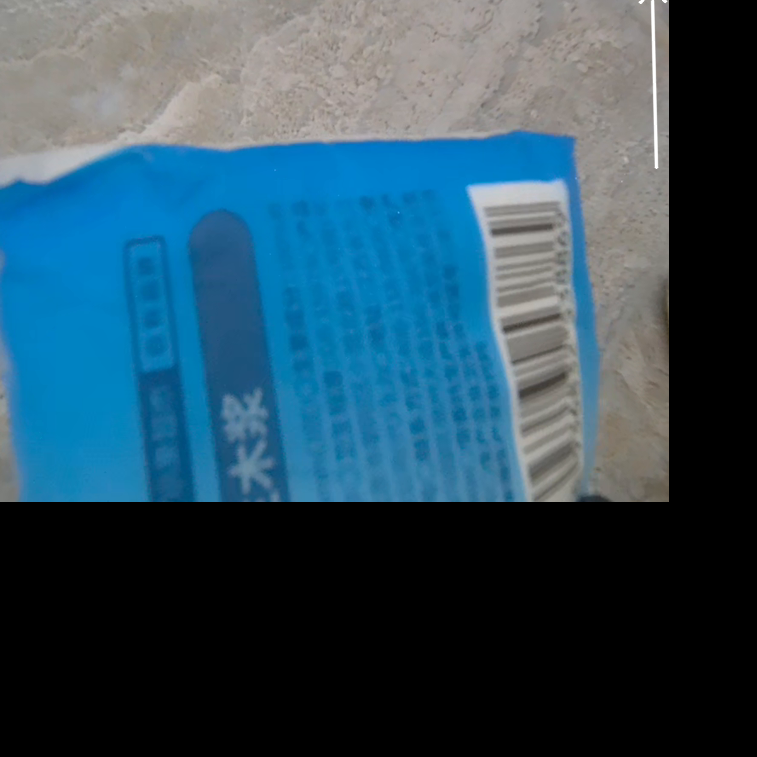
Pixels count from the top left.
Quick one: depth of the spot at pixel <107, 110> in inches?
5.1 inches
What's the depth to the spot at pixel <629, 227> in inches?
6.6 inches
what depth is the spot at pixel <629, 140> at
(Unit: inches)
6.8 inches
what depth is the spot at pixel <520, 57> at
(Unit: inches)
6.5 inches
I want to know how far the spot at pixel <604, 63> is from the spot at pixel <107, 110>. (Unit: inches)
5.6 inches
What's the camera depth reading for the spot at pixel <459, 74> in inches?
6.2 inches
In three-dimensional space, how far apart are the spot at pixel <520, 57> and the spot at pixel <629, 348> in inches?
3.2 inches
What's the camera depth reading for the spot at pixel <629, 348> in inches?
6.5 inches
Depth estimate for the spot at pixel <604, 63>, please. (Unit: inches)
6.8 inches
